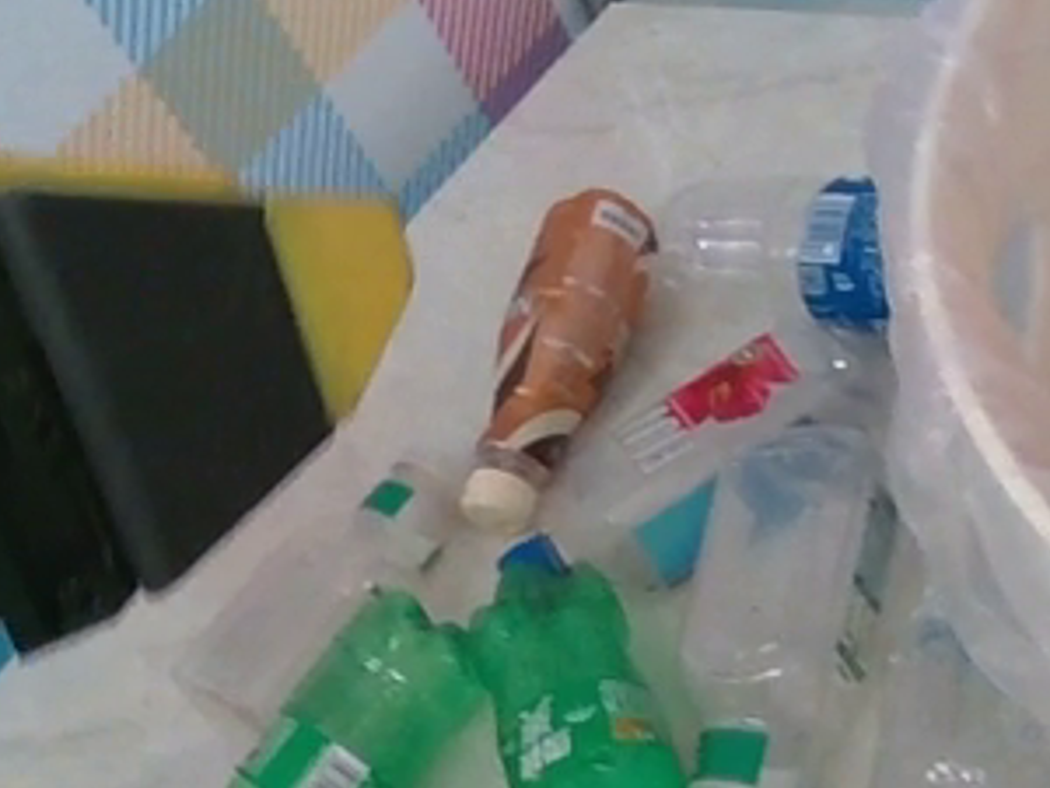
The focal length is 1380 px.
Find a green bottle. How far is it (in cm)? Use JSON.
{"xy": [593, 768], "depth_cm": 46.8}
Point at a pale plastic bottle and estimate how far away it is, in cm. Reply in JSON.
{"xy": [792, 558], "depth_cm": 47.5}
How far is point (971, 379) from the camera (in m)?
0.17
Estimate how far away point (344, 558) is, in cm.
61.4
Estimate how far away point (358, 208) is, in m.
0.21
